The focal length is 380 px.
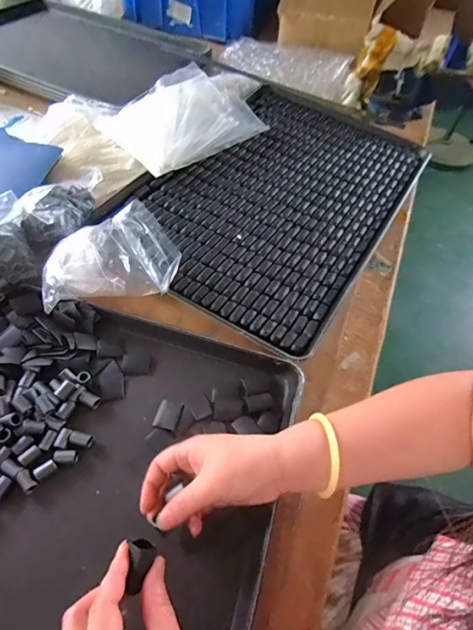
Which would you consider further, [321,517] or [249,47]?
[249,47]

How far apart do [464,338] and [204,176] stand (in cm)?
131.5

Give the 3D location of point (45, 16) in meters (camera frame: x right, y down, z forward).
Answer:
(-0.532, -0.831, 1.063)

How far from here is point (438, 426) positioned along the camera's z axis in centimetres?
33.8

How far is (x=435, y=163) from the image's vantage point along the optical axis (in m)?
2.159

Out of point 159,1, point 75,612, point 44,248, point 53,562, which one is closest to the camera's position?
point 75,612

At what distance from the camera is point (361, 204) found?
66.3 centimetres

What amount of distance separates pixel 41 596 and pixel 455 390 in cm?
41.1

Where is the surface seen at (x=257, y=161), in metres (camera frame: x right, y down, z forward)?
(0.038, -0.285, 0.709)

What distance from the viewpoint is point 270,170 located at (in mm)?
693

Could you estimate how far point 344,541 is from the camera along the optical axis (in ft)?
1.603

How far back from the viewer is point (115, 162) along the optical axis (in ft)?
2.270

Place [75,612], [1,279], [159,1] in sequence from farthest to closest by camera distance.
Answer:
[159,1]
[1,279]
[75,612]

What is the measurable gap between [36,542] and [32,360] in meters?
0.185

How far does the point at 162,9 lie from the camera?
1.115 meters

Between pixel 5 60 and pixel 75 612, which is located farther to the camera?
pixel 5 60

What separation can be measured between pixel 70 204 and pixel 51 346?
0.214 m

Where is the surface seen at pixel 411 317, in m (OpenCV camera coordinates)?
(0.695, 0.010, 1.514)

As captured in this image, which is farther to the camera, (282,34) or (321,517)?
(282,34)

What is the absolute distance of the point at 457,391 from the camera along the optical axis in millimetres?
360

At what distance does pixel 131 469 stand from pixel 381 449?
9.71 inches

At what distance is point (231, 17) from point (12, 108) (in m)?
0.658

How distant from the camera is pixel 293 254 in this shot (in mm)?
578
